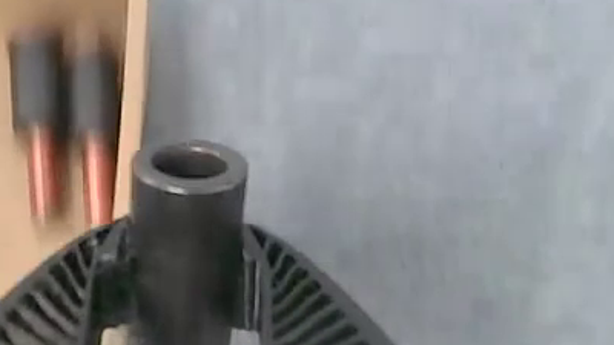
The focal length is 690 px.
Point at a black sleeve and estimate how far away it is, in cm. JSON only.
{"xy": [188, 218], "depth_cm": 11.2}
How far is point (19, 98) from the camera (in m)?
0.267
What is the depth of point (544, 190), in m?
0.286
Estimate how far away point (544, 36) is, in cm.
33.9
